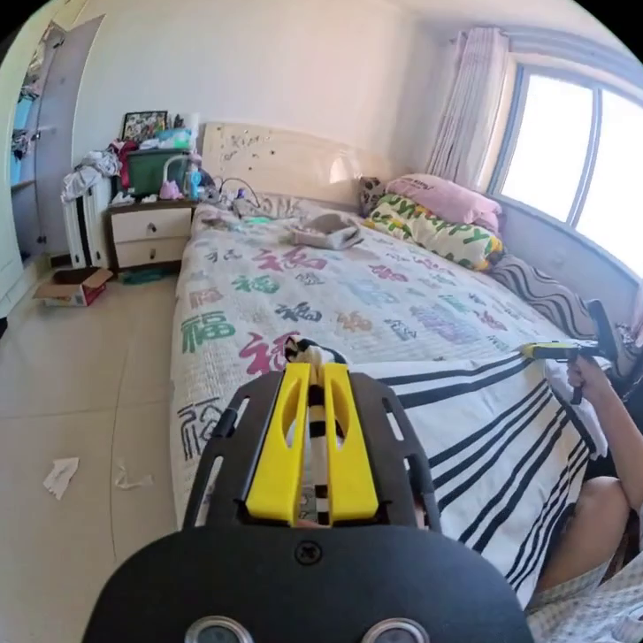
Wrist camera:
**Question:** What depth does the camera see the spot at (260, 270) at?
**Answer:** Approximately 24.7 in.

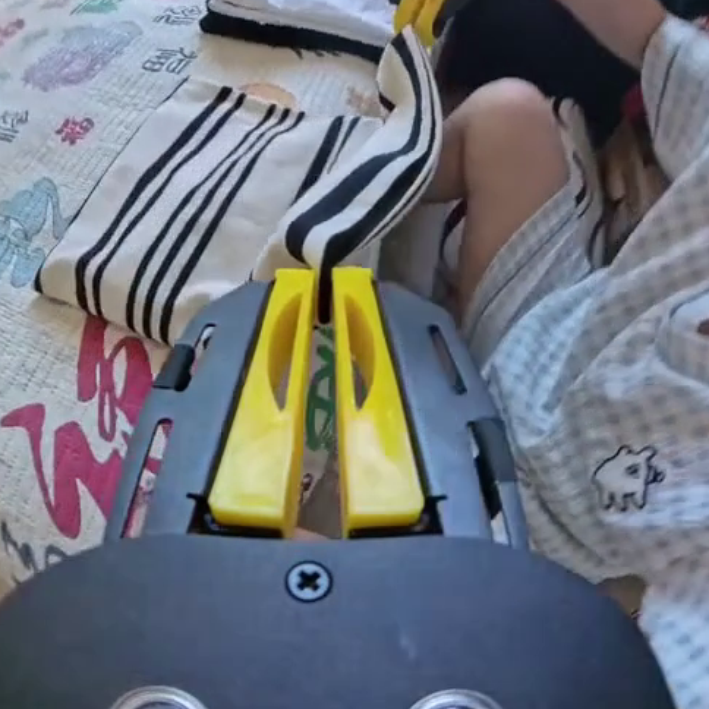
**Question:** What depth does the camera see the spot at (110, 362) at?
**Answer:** Approximately 11.3 in.

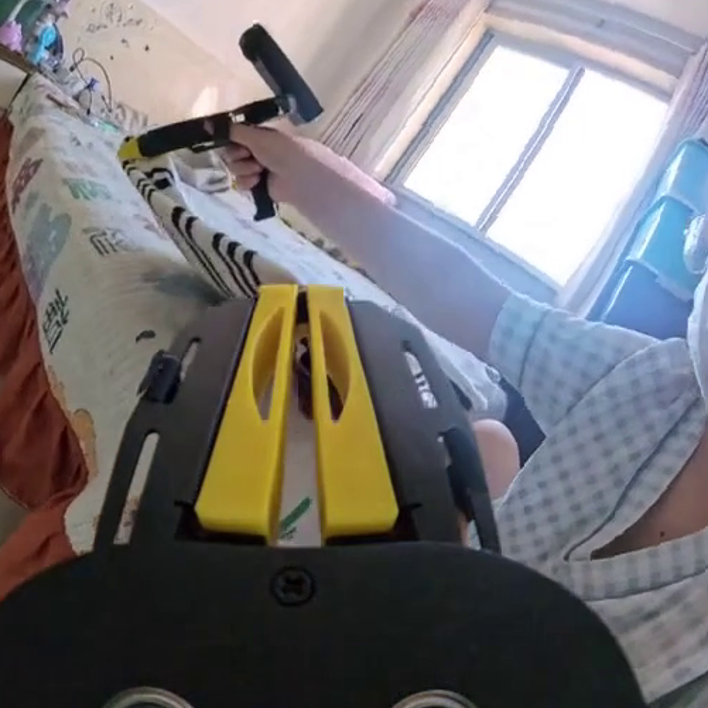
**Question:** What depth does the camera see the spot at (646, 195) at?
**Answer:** Approximately 63.9 in.

